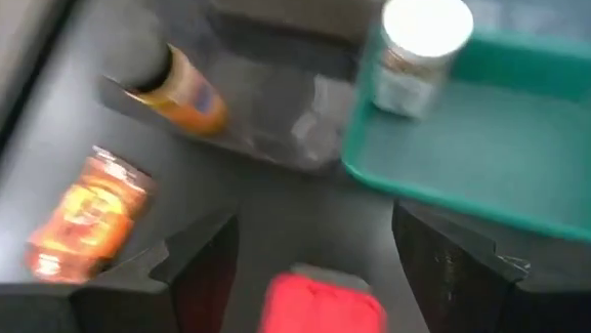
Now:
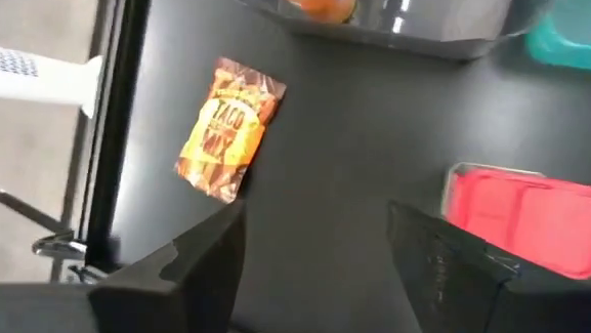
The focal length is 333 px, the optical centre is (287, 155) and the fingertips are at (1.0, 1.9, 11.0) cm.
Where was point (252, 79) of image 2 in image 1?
[123, 171]
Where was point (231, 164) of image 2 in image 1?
[87, 255]
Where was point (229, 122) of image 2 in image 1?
[93, 211]
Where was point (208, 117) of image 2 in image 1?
[71, 203]
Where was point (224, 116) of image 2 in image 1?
[88, 204]
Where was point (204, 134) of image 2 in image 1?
[63, 221]
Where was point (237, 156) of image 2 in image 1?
[94, 247]
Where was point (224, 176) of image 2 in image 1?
[78, 268]
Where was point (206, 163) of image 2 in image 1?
[60, 252]
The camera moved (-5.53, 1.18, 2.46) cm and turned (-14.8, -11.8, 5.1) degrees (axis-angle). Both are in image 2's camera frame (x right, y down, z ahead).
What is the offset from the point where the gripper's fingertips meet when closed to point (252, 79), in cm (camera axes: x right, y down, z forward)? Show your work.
In image 1: (123, 171)
Lens distortion: small
Corrected for the turn = (123, 171) rotated by (14.8, 11.8, -5.1) degrees = (198, 97)
Parallax in x = 198 − 252 = -54 px
Pixels from centre = 198 − 287 = -89 px
Depth = (focal length × move right − pixels from centre × move ahead) ÷ parallax = (333 × (-5.53) − (-89) × 2.46) ÷ (-54) = (-1841.49 − (-218.94)) ÷ (-54) = -1622.55 ÷ (-54) = 30.0 cm
Right of the camera = (x − centre x) × depth ÷ focal length = (252 − 287) × 30.0 ÷ 333 = -3.2 cm
Down from the camera = (y − centre y) × depth ÷ focal length = (79 − 155) × 30.0 ÷ 333 = -6.8 cm
Offset = (right, down, depth) − fingertips = (-3.2, -6.8, 30.0) − (1.0, 1.9, 11.0) = (-4.2, -8.7, 19.0) cm
Would closing now pinch that exact spot? no
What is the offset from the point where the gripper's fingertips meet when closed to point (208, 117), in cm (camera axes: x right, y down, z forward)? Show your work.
In image 1: (71, 203)
Lens distortion: small
Corrected for the turn = (71, 203) rotated by (14.8, 11.8, -5.1) degrees = (160, 130)
Parallax in x = 160 − 208 = -48 px
Pixels from centre = 160 − 287 = -127 px
Depth = (focal length × move right − pixels from centre × move ahead) ÷ parallax = (333 × (-5.53) − (-127) × 2.46) ÷ (-48) = (-1841.49 − (-312.42)) ÷ (-48) = -1529.07 ÷ (-48) = 31.9 cm
Right of the camera = (x − centre x) × depth ÷ focal length = (208 − 287) × 31.9 ÷ 333 = -7.6 cm
Down from the camera = (y − centre y) × depth ÷ focal length = (117 − 155) × 31.9 ÷ 333 = -3.6 cm
Offset = (right, down, depth) − fingertips = (-7.6, -3.6, 31.9) − (1.0, 1.9, 11.0) = (-8.6, -5.5, 20.9) cm
Would closing now pinch that exact spot? no
